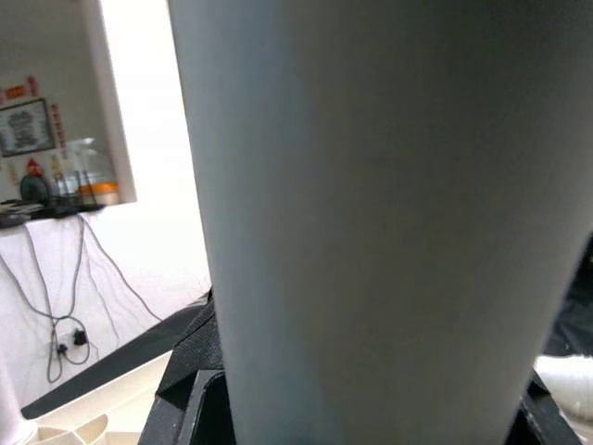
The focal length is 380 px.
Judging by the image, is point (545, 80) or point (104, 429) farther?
point (104, 429)

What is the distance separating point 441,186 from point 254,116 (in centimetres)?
2.3

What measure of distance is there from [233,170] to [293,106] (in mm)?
12

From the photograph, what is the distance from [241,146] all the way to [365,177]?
16 mm

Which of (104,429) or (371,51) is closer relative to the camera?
(371,51)

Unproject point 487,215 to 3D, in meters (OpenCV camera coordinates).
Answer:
(0.023, -0.001, 0.045)

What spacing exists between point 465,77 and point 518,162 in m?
0.012

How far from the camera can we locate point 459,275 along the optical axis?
0.047m

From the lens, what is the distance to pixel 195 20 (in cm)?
4.5

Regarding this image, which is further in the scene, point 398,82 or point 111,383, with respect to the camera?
point 111,383

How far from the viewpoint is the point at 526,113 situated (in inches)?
1.67

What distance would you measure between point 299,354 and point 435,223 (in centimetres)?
2.7

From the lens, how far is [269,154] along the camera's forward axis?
1.78 inches

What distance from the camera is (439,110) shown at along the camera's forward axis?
1.62 inches

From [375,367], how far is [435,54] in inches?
1.62

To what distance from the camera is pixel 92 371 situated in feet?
1.678

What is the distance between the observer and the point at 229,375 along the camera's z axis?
0.063m

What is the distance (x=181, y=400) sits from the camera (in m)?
0.064

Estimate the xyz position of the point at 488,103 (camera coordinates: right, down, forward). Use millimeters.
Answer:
(21, -13, 41)

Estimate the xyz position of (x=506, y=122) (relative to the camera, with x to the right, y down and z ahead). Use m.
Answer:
(0.024, -0.011, 0.042)

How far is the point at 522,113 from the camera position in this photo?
0.042m
